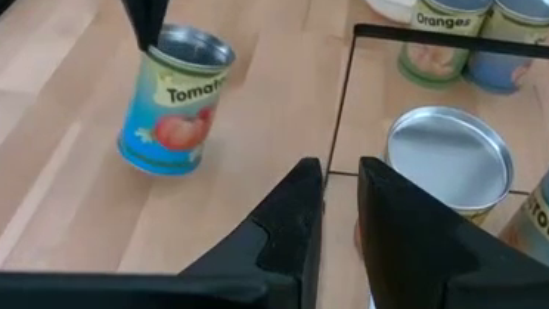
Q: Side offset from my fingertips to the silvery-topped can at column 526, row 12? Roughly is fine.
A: Right: 20 centimeters
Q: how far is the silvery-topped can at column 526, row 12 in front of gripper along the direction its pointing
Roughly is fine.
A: 34 centimeters
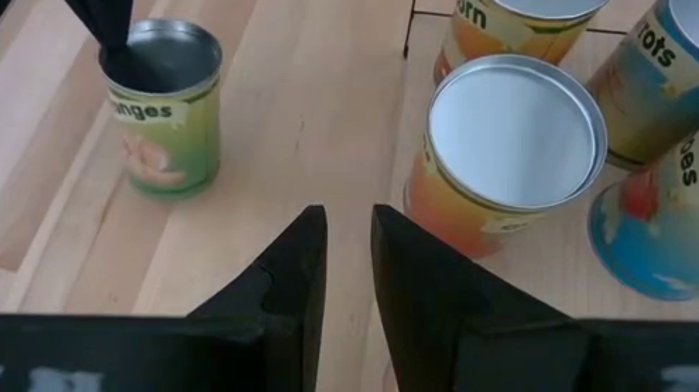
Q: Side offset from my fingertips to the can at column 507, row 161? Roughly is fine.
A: Right: 7 centimeters
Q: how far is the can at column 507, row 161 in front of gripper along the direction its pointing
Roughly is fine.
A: 7 centimeters
